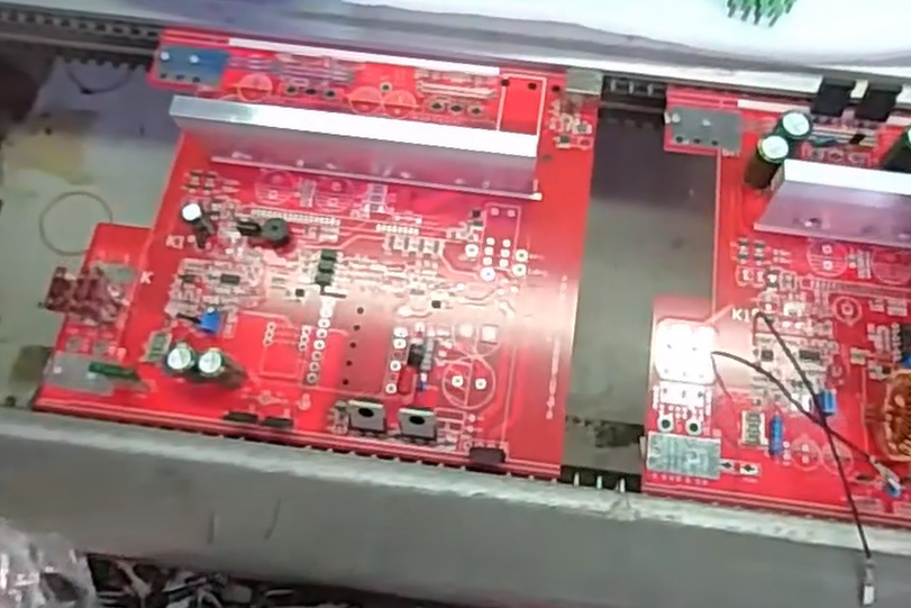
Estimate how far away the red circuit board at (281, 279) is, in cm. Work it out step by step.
Opposite edges: (52, 278), (573, 351)
Actual span ≈ 23.3 cm
Apparent span = √((573 − 52)² + (351 − 278)²) = 526 px
Focal length ≈ 800 px
Depth = focal length × actual span ÷ apparent span = 800 × 23.3 ÷ 526 = 35.4 cm
